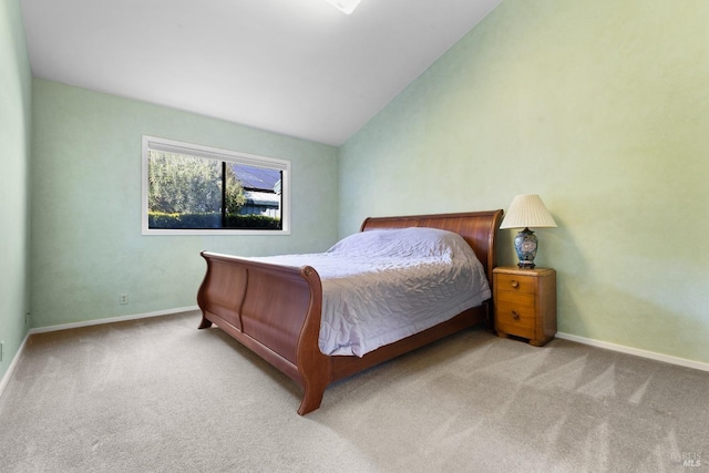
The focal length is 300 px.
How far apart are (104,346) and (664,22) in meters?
4.93

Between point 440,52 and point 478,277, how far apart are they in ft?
8.47

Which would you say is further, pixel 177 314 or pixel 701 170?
pixel 177 314

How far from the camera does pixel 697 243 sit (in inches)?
81.7

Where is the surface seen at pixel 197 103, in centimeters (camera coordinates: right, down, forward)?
(-177, -150, 343)

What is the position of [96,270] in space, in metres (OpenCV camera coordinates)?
(-2.58, 0.34, 3.04)

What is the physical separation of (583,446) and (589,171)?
212 cm

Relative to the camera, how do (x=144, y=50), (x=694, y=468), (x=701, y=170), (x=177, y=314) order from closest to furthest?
1. (x=694, y=468)
2. (x=701, y=170)
3. (x=144, y=50)
4. (x=177, y=314)

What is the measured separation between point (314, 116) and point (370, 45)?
126cm

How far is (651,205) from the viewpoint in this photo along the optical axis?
224cm

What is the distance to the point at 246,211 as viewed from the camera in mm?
4164

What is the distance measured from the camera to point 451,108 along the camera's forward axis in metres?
3.46

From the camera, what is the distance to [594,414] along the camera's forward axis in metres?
1.53

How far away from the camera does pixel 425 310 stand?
2264 mm

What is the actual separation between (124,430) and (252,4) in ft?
9.79

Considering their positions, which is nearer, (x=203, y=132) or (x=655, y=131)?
(x=655, y=131)

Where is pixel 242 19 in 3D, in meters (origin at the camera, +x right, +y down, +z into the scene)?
(-0.95, -1.83, 2.55)

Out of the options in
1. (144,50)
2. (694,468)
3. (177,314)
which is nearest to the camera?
(694,468)

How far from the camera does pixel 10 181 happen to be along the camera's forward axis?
1968 millimetres

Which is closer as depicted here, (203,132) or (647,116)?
(647,116)

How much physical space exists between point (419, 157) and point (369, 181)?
0.92 m

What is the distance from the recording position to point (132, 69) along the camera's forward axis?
283cm

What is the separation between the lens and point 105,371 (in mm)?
2045
